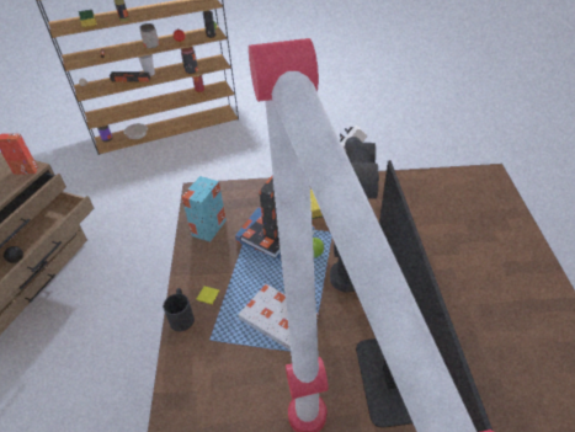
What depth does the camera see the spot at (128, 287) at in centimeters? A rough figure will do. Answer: 216
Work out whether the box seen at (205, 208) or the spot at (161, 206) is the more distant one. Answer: spot at (161, 206)
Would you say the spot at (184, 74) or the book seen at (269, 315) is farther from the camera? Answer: spot at (184, 74)
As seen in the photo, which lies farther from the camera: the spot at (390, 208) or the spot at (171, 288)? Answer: spot at (171, 288)
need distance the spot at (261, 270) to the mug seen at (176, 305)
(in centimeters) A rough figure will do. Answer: 26
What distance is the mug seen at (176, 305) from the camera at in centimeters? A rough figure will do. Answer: 130
